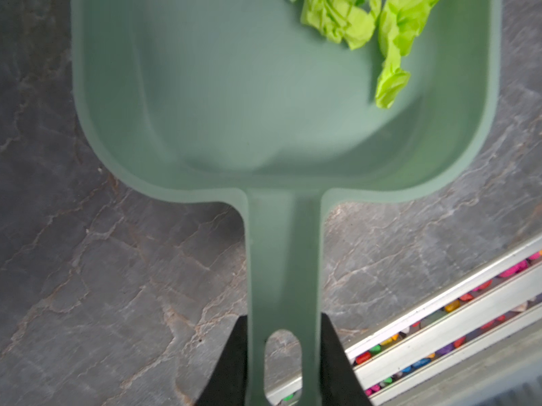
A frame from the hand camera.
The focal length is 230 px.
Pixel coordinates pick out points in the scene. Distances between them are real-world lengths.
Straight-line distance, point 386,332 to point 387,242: 6.4 centimeters.
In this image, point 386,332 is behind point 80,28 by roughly 7.6 centimeters.
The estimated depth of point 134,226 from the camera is 12.7 centimeters.
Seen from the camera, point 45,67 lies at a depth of 10.5 centimeters.
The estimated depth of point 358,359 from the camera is 16.1 centimeters.
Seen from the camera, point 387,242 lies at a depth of 13.0 centimeters.
